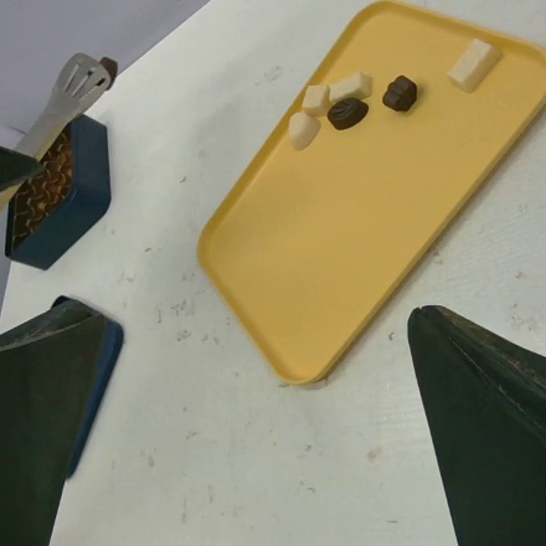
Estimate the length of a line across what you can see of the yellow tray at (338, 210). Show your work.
True span ≈ 30.9 cm
Edges: (240, 321), (477, 26)
Span in the image = √((477 − 240)² + (321 − 26)²) = 378 px
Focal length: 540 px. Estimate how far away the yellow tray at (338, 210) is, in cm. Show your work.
Depth = focal length × true span / span in the image = 540 × 30.9 / 378 = 44.1 cm
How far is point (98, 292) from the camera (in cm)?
68.5
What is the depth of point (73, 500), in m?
0.578
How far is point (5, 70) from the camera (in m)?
0.914
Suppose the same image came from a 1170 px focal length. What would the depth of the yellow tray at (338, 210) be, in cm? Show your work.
Depth = focal length × true span / span in the image = 1170 × 30.9 / 378 = 95.6 cm
